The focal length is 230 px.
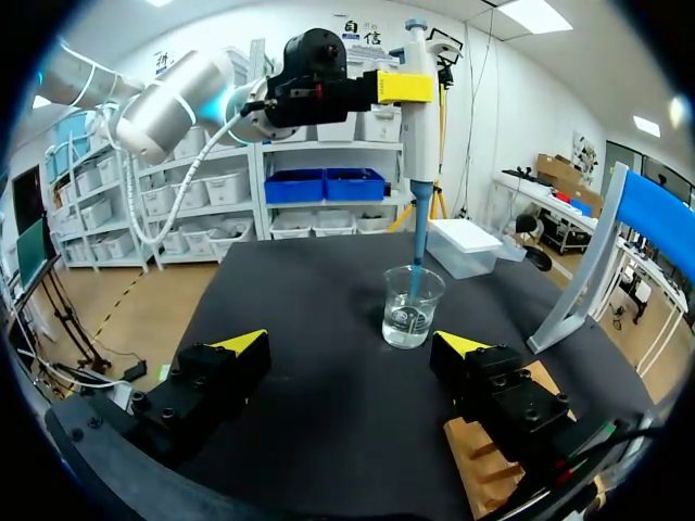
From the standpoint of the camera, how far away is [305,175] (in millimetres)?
1932

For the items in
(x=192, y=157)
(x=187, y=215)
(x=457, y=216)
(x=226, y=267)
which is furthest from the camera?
(x=457, y=216)

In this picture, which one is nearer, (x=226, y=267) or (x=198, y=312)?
(x=198, y=312)

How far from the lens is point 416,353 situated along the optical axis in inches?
9.73

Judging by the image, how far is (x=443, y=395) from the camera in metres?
0.193

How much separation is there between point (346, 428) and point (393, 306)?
134 millimetres

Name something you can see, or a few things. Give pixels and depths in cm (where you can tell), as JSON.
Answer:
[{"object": "beaker", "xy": [413, 307]}, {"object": "pipette", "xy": [419, 118], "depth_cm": 14.7}]

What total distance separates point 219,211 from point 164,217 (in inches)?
22.68

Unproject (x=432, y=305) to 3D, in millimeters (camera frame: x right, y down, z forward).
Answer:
(82, 53, 220)

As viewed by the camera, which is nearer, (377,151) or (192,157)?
(192,157)

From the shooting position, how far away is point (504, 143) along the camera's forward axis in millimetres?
2066

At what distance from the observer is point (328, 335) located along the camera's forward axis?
0.271 meters

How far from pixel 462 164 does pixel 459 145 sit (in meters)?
0.205

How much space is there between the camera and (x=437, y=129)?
15.4 centimetres

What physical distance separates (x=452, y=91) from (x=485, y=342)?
246.1 centimetres

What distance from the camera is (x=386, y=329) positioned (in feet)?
0.842

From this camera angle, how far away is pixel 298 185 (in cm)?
148.2

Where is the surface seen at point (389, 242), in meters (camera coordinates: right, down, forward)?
(0.081, -0.024, 0.502)
